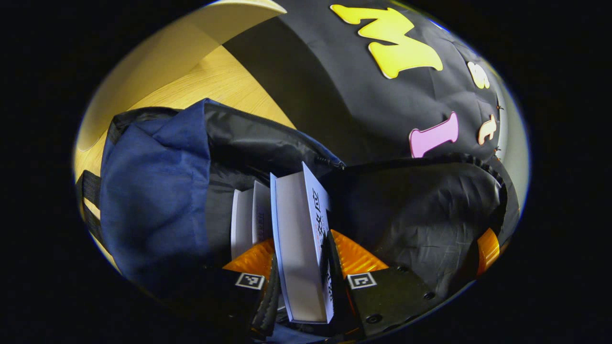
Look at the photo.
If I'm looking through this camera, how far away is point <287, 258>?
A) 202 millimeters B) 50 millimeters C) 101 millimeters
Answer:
C)
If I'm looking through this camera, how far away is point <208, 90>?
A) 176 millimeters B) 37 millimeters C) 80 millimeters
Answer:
A)
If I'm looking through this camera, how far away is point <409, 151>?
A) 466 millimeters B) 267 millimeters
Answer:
A)
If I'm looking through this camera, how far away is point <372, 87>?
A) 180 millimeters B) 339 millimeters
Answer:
B)
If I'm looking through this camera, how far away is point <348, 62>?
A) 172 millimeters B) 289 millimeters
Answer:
B)
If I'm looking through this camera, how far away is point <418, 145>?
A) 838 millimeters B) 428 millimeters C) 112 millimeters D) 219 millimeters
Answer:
B)
